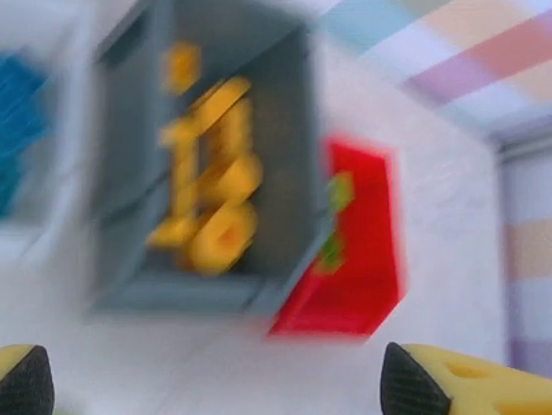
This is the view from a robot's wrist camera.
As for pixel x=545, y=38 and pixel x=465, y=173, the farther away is pixel x=465, y=173.
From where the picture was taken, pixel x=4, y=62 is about 33.0 centimetres away.
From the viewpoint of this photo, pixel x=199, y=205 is 44.8 centimetres away.
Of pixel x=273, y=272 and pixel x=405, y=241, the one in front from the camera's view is pixel x=273, y=272.
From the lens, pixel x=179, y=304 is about 38.0 centimetres away.
